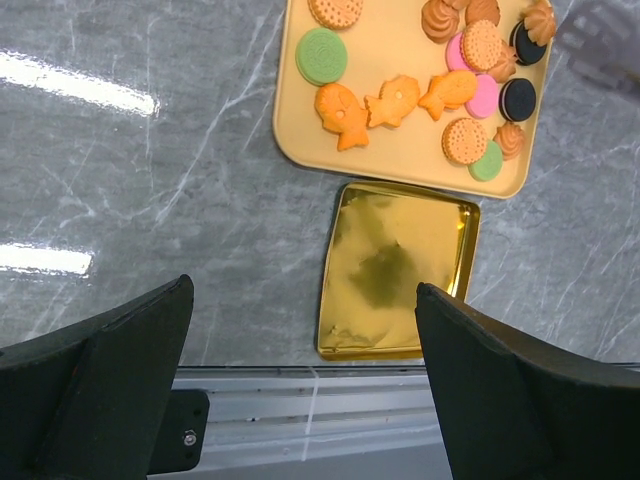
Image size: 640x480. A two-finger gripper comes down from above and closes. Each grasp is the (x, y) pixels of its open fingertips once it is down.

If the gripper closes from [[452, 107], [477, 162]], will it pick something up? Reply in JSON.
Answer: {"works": false, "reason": "blocked"}

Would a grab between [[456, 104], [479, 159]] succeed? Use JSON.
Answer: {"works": false, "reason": "blocked"}

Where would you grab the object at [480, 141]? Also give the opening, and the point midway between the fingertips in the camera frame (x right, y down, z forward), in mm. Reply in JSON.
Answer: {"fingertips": [[450, 170], [470, 115]], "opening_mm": 61, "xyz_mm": [149, -104, 409]}

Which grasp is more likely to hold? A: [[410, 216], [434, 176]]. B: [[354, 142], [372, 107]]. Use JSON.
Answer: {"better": "A", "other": "misses"}

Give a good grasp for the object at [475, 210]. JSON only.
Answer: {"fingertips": [[434, 211], [454, 184]]}

